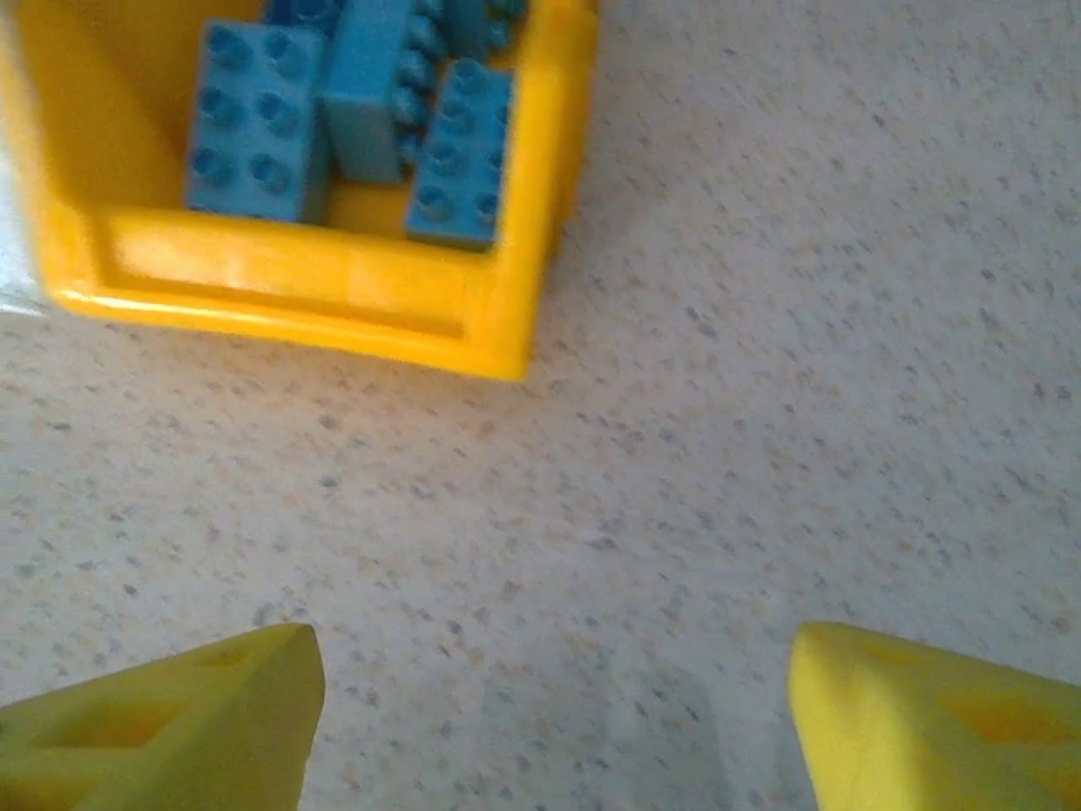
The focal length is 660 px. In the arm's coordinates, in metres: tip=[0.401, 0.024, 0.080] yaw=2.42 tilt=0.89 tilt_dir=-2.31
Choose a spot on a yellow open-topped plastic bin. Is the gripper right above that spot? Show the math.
Yellow open-topped plastic bin: at (304, 288)
Going straight down, the gripper lands at: (546, 682)
Error right in the picture ≈ -0.057 m
Error up in the picture ≈ 0.084 m
Picture right, in the arm's axes = (cos(yaw), sin(yaw)) = (cos(2.42), sin(2.42)) = (-0.751, 0.661)
Picture up, in the arm's axes = (-sin(yaw), cos(yaw)) = (-0.661, -0.751)
Move = error right × picture right + error up × picture up = -0.057 × (-0.751, 0.661) + 0.084 × (-0.661, -0.751) = (-0.013, -0.101) m
Goal = tip + move = (0.401, 0.024) + (-0.013, -0.101) = (0.388, -0.077) m
Length of the move = √((-0.013)² + (-0.101)²) = 0.102 m
Lined up (within 0.02 m)? 0.102 ≥ 0.02, so no
